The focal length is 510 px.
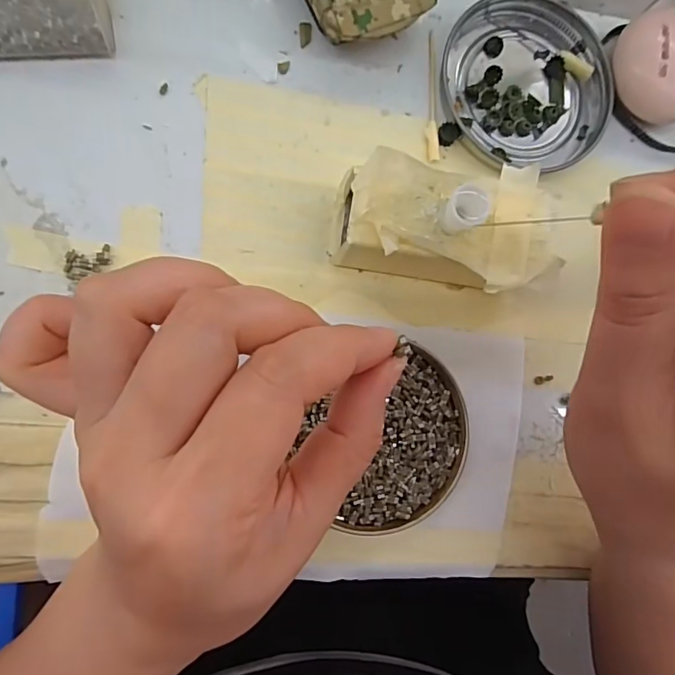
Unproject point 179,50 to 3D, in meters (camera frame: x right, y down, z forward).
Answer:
(-0.064, -0.115, 0.217)

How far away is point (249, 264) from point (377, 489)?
10.6 cm

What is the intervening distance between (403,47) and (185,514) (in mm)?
217

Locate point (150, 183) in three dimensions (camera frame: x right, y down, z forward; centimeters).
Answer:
(-7.5, -6.1, 21.0)

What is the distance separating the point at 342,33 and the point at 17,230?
0.483 ft

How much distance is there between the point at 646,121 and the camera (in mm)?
240

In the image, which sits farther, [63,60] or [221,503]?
[63,60]

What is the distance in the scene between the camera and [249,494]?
0.114 meters

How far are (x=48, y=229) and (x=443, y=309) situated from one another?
0.162m

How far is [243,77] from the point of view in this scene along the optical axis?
0.220 m

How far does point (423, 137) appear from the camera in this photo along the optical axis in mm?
229

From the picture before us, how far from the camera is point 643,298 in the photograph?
0.389 ft

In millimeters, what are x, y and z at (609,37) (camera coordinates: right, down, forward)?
(127, -138, 246)

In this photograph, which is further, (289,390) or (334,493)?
(334,493)

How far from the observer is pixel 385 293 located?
8.59 inches

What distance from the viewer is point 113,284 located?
11.8cm

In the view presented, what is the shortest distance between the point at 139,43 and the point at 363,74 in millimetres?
92

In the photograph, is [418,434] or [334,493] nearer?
[334,493]

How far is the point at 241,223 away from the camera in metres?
0.213

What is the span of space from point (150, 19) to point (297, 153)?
0.078 meters

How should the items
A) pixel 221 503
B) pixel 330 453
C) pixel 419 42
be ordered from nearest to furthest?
pixel 221 503 → pixel 330 453 → pixel 419 42

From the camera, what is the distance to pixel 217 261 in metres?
0.209

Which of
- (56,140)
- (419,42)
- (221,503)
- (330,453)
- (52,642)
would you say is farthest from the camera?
(419,42)
